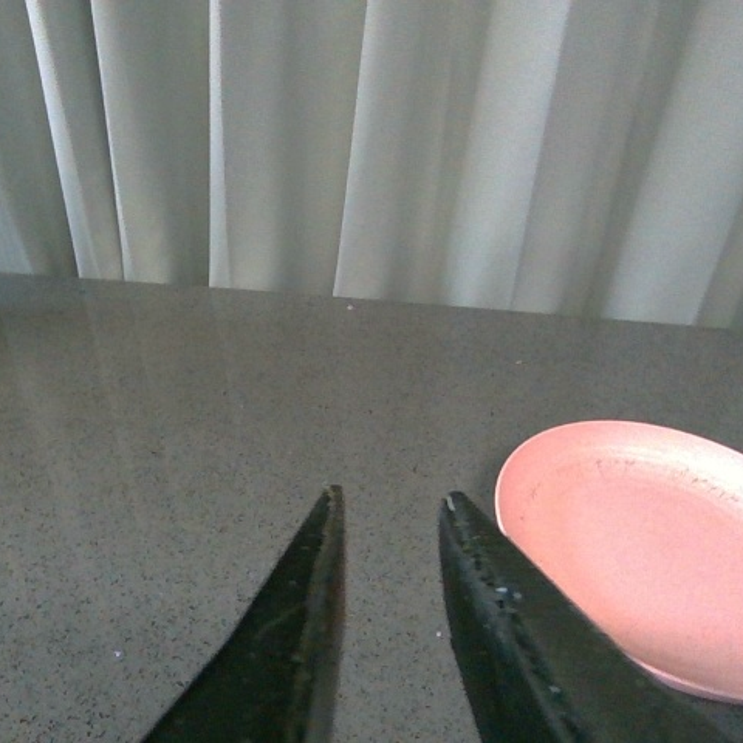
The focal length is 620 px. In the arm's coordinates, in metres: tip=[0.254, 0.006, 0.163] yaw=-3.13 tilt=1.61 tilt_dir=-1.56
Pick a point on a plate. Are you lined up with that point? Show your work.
Plate: at (674, 548)
Spot straight below the gripper: below the picture
Gap right in the picture ≈ 0.225 m
Gap up in the picture ≈ 0.225 m
Picture right, in the arm's axes = (cos(yaw), sin(yaw)) = (cos(-3.13), sin(-3.13)) = (-1.000, -0.012)
Picture up, in the arm's axes = (-sin(yaw), cos(yaw)) = (0.012, -1.000)
Move = gap right · picture right + gap up · picture up = 0.225 · (-1.000, -0.012) + 0.225 · (0.012, -1.000) = (-0.222, -0.228) m
Target = tip + move = (0.254, 0.006) + (-0.222, -0.228) = (0.032, -0.222) m
Length of the move = √((-0.222)² + (-0.228)²) = 0.318 m
Lined up (within 0.02 m)? 0.318 ≥ 0.02, so no
